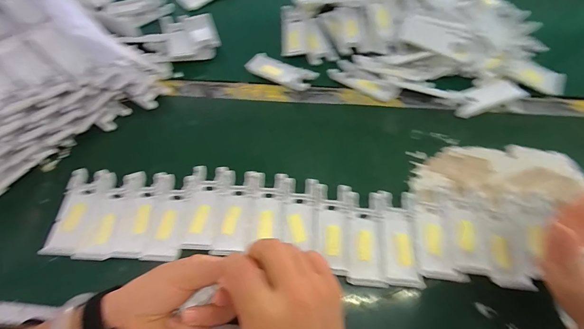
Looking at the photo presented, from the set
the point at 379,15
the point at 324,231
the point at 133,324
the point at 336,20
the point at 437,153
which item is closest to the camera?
the point at 133,324

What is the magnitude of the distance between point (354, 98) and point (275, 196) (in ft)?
0.653

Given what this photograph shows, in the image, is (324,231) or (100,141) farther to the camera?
(100,141)

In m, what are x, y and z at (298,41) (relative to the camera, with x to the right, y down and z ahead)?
(0.012, -0.213, 0.513)

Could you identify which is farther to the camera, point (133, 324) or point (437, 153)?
point (437, 153)

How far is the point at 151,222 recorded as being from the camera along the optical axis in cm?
36.4

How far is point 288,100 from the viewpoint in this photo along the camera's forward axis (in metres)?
0.458

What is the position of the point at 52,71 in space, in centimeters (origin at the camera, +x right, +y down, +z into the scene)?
(-30.3, -11.8, 37.5)

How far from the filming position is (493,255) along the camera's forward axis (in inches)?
13.18

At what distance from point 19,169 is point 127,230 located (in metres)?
0.181

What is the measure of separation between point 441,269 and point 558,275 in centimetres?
9.7

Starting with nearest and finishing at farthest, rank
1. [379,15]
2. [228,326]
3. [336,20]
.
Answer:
[228,326] < [379,15] < [336,20]

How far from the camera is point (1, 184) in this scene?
0.387 meters

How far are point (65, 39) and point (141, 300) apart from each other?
37.8 centimetres

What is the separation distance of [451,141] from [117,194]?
45.4 cm

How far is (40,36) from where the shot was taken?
40.3 cm

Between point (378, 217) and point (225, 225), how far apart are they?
7.22 inches

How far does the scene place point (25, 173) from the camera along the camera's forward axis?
400 millimetres

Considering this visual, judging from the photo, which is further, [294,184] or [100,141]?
[100,141]

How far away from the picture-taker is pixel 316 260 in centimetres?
24.7

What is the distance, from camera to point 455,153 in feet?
1.321

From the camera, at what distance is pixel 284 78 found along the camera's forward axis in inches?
18.58

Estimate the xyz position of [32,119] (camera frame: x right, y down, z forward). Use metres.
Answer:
(-0.321, -0.055, 0.365)
